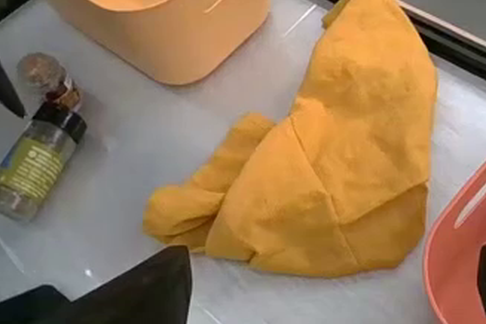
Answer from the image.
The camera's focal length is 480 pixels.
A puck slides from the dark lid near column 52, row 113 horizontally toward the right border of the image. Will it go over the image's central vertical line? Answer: yes
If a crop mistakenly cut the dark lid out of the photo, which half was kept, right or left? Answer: right
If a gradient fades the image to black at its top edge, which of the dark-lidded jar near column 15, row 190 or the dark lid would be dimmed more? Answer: the dark lid
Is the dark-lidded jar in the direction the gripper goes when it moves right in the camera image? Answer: no
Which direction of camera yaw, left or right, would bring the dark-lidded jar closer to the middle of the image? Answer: left
